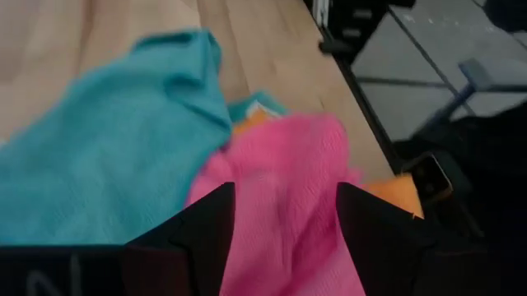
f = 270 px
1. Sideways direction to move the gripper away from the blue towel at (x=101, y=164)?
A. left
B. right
B
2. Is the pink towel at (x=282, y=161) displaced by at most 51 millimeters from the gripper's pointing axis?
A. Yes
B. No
A
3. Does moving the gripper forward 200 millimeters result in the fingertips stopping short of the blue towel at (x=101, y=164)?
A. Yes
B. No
B
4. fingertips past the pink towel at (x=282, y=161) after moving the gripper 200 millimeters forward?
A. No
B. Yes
B
